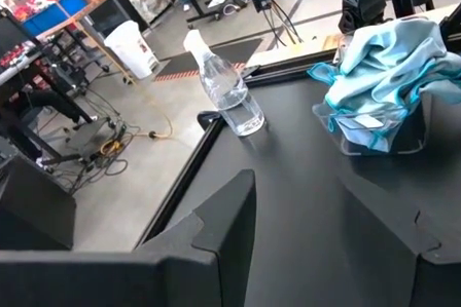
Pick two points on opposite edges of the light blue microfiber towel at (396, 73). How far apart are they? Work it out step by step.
Actual size ≈ 18.9 cm
Opposite edges: (337, 115), (443, 42)
Size in pixels = √((443 − 337)² + (115 − 42)²) = 129 px
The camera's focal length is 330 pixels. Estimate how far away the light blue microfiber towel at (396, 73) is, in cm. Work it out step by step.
Distance = focal length × actual size / size in pixels = 330 × 18.9 / 129 = 48.3 cm
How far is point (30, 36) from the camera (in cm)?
275.2
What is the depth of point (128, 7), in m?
5.023
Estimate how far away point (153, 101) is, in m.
3.538
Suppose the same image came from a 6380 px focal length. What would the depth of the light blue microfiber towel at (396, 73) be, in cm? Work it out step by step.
Distance = focal length × actual size / size in pixels = 6380 × 18.9 / 129 = 934.7 cm
